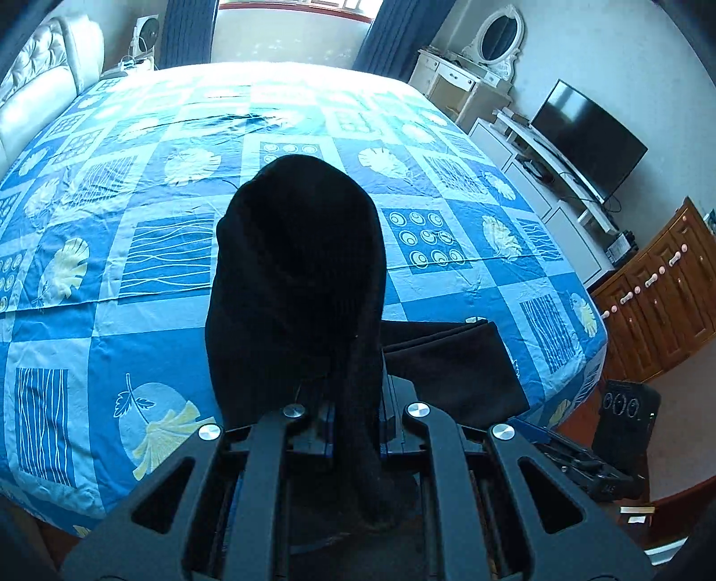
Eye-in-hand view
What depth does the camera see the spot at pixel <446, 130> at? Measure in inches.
Approx. 37.4 inches
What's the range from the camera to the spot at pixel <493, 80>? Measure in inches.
Approx. 66.1 inches
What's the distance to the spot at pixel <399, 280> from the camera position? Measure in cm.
Approx. 42.2 centimeters
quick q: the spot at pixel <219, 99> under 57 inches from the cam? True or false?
True
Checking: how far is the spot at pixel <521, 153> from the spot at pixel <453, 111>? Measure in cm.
Approx. 80.5 centimeters
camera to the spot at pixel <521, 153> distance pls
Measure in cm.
Approx. 155.2 centimeters
